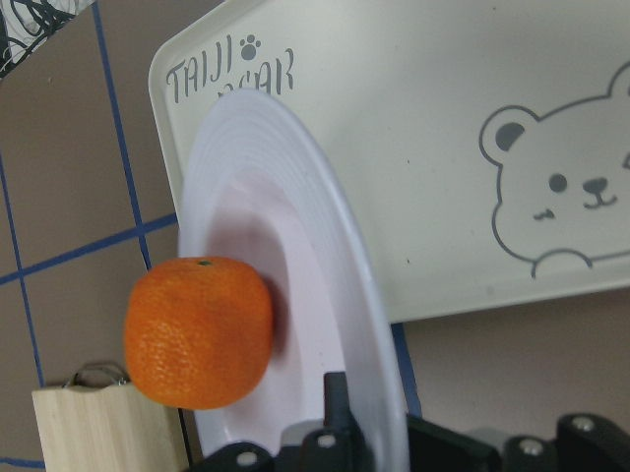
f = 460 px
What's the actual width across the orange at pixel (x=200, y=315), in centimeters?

6.5 cm

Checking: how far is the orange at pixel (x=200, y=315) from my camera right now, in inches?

7.6 in

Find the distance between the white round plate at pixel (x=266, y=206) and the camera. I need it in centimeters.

19.7 cm

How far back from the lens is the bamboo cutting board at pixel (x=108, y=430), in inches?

18.6 in

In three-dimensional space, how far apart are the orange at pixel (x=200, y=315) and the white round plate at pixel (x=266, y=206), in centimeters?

5.4 cm

